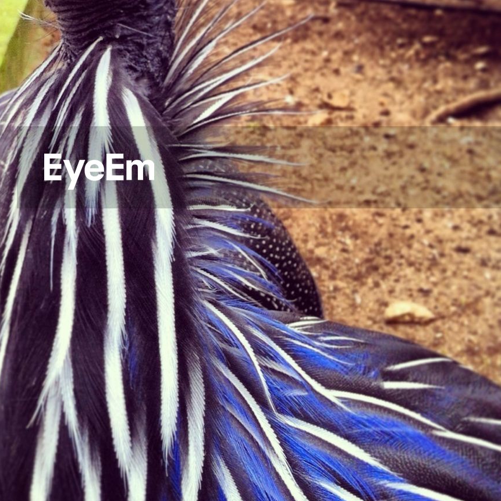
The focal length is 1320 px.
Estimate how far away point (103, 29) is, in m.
0.833
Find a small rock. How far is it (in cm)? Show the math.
Pixel: (408, 313)
Opposite edges: (384, 311), (436, 315)
Size in pixels = sqrt((436 - 384)**2 + (315 - 311)**2) = 52 px
Physical size ~ 5.3 cm
Depth = focal length * physical size / size in pixels = 1320 * 5.3 / 52 = 134.5 cm
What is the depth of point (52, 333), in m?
0.764
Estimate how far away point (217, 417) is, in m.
0.771
